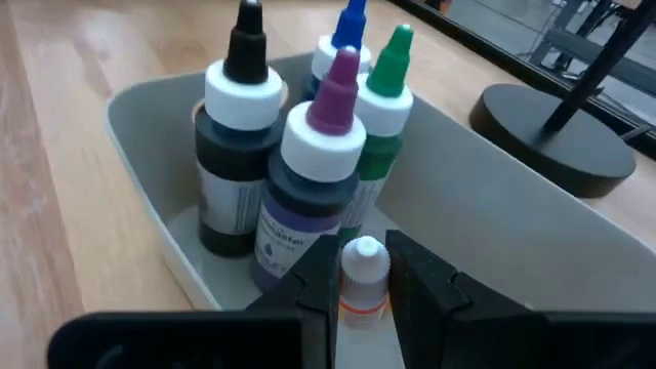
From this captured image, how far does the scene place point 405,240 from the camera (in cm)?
9.7

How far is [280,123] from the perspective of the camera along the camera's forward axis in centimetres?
14.0

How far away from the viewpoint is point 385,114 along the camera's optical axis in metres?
0.133

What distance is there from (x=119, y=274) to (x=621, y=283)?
218mm

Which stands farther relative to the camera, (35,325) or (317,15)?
(317,15)

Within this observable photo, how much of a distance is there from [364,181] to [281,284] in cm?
9.0

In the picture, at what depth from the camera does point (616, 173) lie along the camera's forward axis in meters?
0.297

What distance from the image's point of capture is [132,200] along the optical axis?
0.623 ft

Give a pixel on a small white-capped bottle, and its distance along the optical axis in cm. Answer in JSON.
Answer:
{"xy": [364, 277], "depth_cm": 9.2}

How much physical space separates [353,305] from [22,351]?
13.5 cm

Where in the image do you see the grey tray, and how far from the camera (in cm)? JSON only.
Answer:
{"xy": [513, 246], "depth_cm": 16.0}

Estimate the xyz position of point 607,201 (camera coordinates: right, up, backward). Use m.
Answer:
(0.264, -0.014, -0.313)

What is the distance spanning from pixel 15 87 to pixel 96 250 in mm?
160

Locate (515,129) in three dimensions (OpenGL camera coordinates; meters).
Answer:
(0.172, 0.053, -0.306)

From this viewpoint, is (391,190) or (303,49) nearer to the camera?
(391,190)

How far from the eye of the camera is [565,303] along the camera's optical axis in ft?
0.481

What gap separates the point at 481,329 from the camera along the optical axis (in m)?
0.048

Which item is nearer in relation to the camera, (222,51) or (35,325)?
(35,325)

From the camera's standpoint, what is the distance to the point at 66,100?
9.20 inches
